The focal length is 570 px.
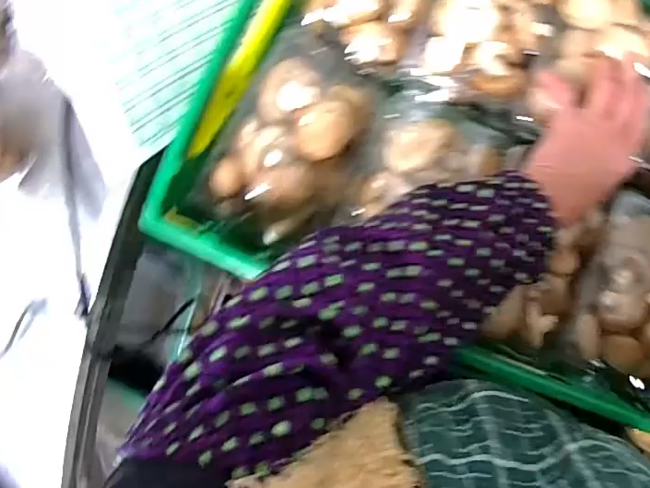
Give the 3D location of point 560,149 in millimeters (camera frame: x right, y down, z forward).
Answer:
(178, -74, 404)

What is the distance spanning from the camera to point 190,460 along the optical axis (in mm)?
211

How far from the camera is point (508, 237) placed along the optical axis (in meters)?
0.37

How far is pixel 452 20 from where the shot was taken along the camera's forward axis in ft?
1.55

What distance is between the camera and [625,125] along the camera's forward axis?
0.41 meters

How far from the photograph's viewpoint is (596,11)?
17.20 inches

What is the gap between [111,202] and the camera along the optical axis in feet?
1.70

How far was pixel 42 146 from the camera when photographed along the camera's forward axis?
564 millimetres

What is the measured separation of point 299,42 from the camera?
0.48 meters

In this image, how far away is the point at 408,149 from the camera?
48.3 cm

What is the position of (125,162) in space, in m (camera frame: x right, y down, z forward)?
(-0.190, -0.072, 0.505)
